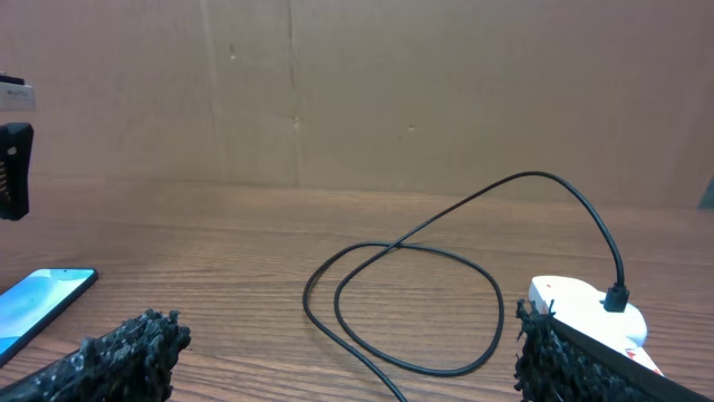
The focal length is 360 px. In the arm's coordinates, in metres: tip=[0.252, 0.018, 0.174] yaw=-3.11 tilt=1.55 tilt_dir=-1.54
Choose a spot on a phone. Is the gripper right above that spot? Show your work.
Phone: pixel (34, 302)
Going straight down, the gripper lands: below the picture
Gap right in the picture ~ -0.327 m
Gap up in the picture ~ 0.212 m
Picture right, in the arm's axes = (cos(yaw), sin(yaw)) = (cos(-3.11), sin(-3.11)) = (-1.000, -0.032)
Picture up, in the arm's axes = (-sin(yaw), cos(yaw)) = (0.032, -1.000)
Move = gap right * picture right + gap up * picture up = -0.327 * (-1.000, -0.032) + 0.212 * (0.032, -1.000) = (0.334, -0.202) m
New position = tip + move = (0.252, 0.018) + (0.334, -0.202) = (0.586, -0.184) m
Distance to move = sqrt(0.334**2 + (-0.202)**2) = 0.390 m
Lined up (within 0.02 m)? 0.390 >= 0.02, so no
